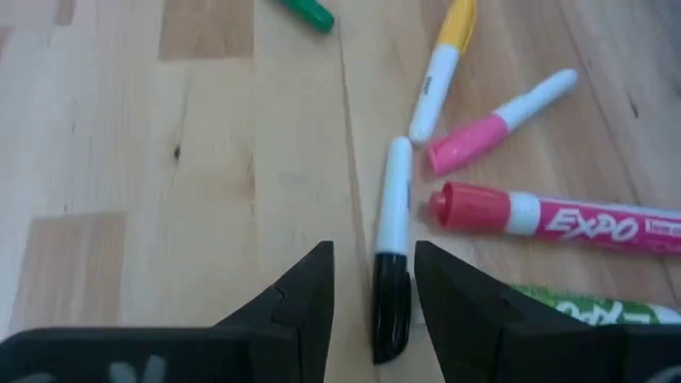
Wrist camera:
- which way in the cam pic up or down so the jaws face the yellow-capped marker at (460, 20)
- The answer is up.
- Is the fingertip distance to the pink Expo marker at (469, 207) shorter than 30 millimetres? Reply YES or NO.
- NO
- Looking at the image, is the pink-capped marker at (452, 150) situated on the gripper's left or right?
- From what I can see, right.
- Sideways move to line up with the yellow-capped marker at (460, 20), please.
- 46 millimetres right or so.
- how much further does the gripper need to advance to be level with the yellow-capped marker at (460, 20)
- 90 millimetres from the fingertips.
